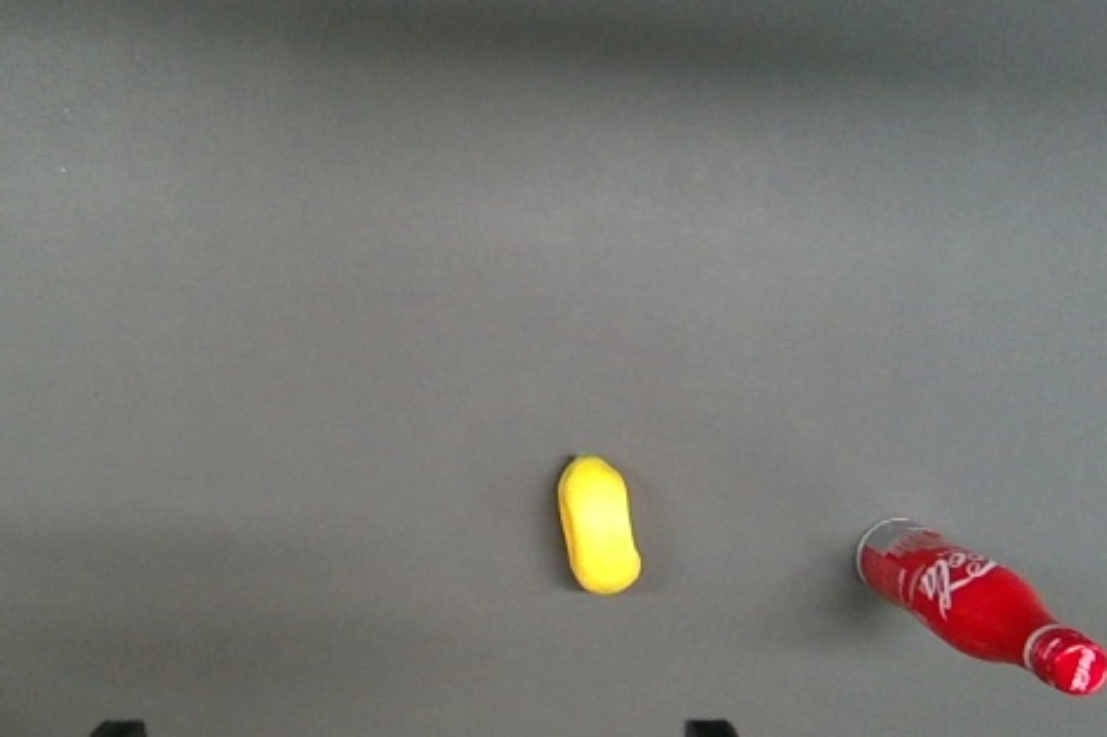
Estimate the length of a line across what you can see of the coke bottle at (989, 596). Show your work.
Physical span ≈ 5.1 cm
Edge pixels: (961, 648), (1006, 568)
Span in pixels = √((1006 - 961)² + (648 - 568)²) = 92 px
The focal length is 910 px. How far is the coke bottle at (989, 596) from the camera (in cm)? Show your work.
Depth = focal length · physical span / span in pixels = 910 · 5.1 / 92 = 50.4 cm
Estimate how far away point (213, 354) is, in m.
0.569
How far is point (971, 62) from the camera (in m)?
0.553
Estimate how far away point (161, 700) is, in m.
0.599
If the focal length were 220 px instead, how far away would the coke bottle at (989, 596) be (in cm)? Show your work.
Depth = focal length · physical span / span in pixels = 220 · 5.1 / 92 = 12.2 cm
